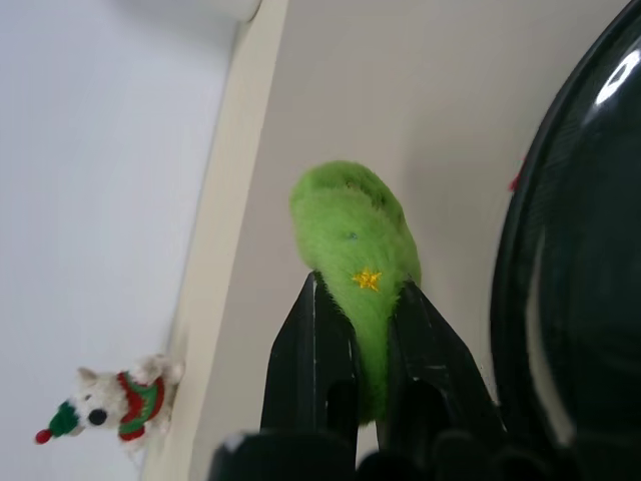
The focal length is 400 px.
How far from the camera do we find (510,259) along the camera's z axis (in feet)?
0.459

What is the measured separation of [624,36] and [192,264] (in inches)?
16.54

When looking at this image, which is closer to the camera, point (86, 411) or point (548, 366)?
point (548, 366)

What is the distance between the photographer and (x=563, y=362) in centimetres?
12.1

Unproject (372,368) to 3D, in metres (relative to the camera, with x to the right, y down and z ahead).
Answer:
(0.009, 0.022, 0.069)

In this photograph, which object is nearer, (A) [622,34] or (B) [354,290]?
(B) [354,290]

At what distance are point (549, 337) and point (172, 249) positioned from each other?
0.501 meters

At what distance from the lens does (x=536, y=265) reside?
13.3 cm

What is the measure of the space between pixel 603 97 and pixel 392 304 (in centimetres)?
11.1

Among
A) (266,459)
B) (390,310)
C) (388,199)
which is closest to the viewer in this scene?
(266,459)

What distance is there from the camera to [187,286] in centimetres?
45.9

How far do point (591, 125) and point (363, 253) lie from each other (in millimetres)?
104

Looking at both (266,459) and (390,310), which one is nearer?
(266,459)

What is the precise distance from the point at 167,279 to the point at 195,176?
147 millimetres

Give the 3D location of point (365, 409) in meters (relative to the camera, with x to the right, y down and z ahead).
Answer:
(0.008, 0.029, 0.068)

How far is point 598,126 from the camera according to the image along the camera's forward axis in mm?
126

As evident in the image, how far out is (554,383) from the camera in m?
0.122

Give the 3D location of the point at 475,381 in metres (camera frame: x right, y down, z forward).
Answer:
(0.025, 0.023, 0.064)

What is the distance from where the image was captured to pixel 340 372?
0.062 m

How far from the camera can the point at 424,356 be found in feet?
0.213

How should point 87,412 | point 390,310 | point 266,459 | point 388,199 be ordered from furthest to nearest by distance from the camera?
point 87,412 > point 388,199 > point 390,310 > point 266,459

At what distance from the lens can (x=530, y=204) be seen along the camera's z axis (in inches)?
5.43

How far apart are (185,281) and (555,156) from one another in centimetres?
41.8
